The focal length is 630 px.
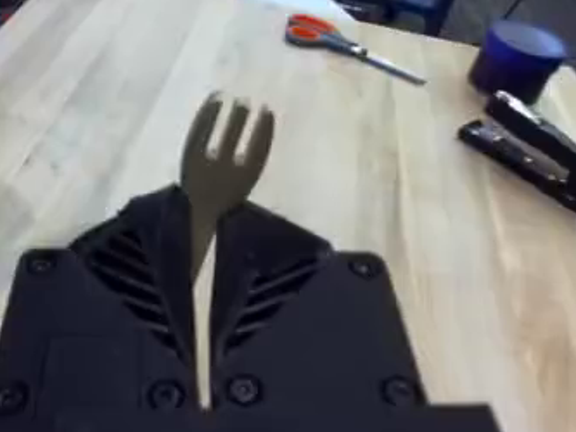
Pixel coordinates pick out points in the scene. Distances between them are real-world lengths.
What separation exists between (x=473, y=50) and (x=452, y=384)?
590 millimetres

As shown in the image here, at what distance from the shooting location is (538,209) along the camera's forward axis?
69.8 centimetres

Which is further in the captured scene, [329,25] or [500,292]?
[329,25]

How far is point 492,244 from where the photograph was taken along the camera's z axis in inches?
25.10

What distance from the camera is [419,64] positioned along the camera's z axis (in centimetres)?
88.1

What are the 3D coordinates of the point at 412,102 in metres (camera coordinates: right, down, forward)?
(0.151, -0.140, 0.803)

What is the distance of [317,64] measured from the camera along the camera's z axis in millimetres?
822

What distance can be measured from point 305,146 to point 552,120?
1.152 ft

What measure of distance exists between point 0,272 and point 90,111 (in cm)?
23.4

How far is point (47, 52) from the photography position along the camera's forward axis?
0.709 m

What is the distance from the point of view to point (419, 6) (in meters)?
2.115

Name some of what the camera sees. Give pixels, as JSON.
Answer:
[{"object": "pale wooden fork", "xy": [220, 196]}]

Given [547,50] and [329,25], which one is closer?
[547,50]

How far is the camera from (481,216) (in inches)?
26.21

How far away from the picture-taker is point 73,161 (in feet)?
1.920

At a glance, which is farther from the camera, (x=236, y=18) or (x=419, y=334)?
(x=236, y=18)

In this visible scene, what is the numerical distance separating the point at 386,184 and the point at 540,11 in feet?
10.471

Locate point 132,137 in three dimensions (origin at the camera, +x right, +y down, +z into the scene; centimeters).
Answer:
(-15.9, -8.1, 63.2)
